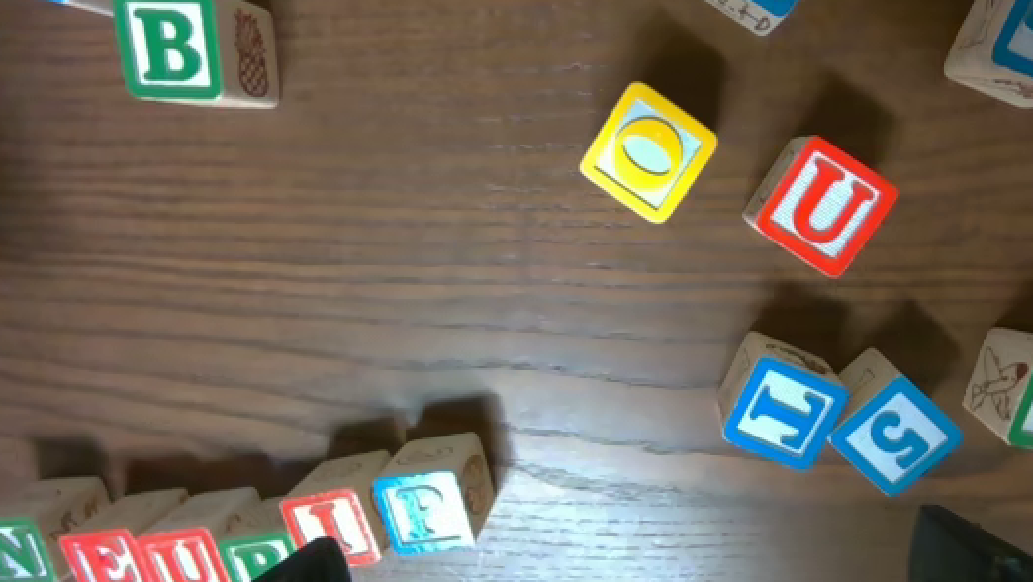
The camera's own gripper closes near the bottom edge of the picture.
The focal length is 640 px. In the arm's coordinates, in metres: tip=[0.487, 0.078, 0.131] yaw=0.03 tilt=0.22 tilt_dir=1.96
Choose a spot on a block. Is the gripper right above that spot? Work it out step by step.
Block: pixel (652, 147)
Where the gripper would land: (641, 352)
Error right in the picture ≈ 0.002 m
Error up in the picture ≈ 0.068 m
Picture right, in the arm's axes = (cos(yaw), sin(yaw)) = (cos(0.03), sin(0.03)) = (1.000, 0.030)
Picture up, in the arm's axes = (-sin(yaw), cos(yaw)) = (-0.030, 1.000)
Move = error right · picture right + error up · picture up = 0.002 · (1.000, 0.030) + 0.068 · (-0.030, 1.000) = (0.000, 0.068) m
New position = tip + move = (0.487, 0.078) + (0.000, 0.068) = (0.487, 0.146) m
Distance to move = √(0.000² + 0.068²) = 0.068 m
Lined up (within 0.02 m)? 0.068 ≥ 0.02, so no
